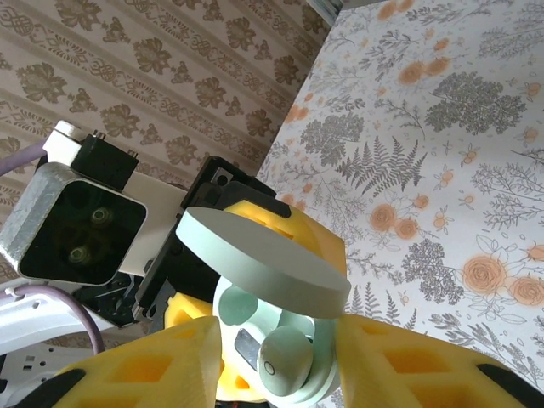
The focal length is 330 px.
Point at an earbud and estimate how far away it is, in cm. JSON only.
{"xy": [285, 361], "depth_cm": 8.9}
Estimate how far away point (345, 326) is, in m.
0.083
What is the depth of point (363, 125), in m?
0.560
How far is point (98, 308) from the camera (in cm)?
27.6
